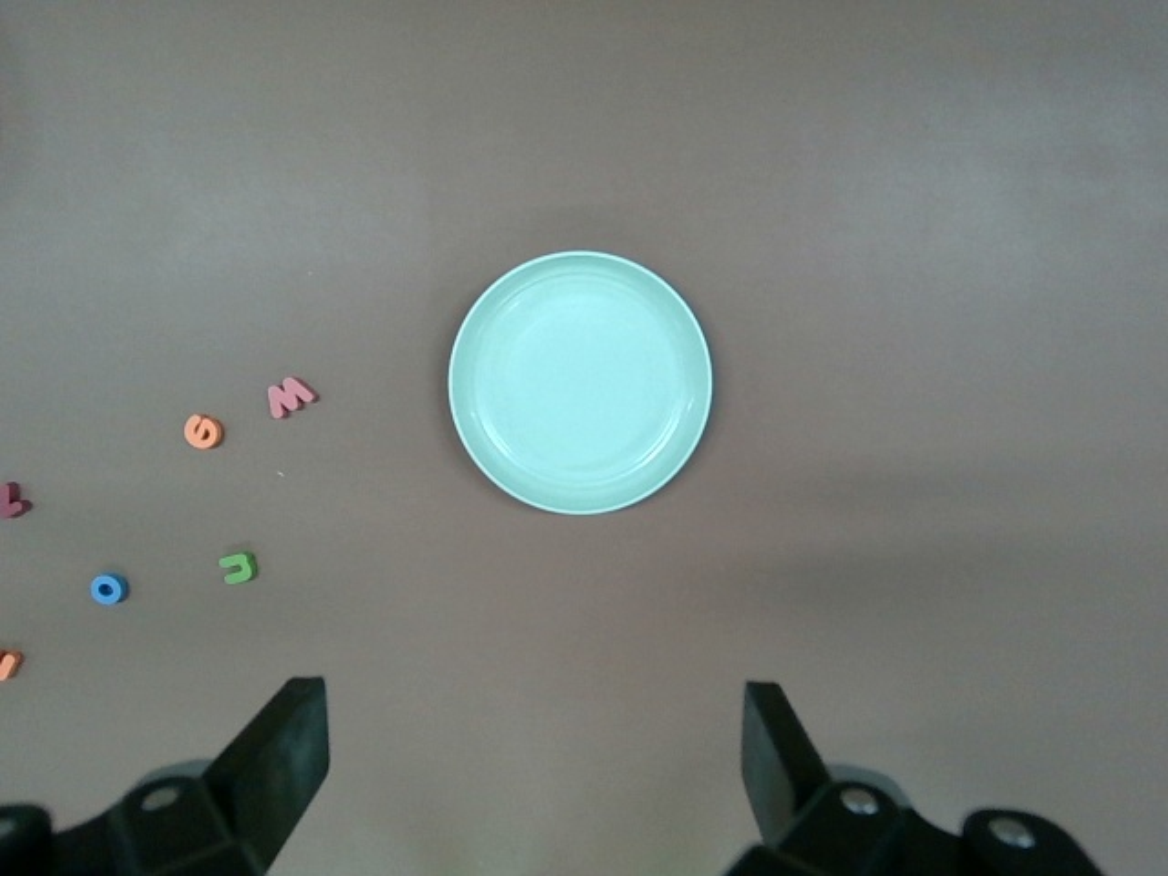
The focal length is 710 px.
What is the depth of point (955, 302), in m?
0.552
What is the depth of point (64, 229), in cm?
53.2
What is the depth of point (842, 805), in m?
0.103
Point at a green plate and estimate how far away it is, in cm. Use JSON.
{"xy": [579, 380], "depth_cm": 55.3}
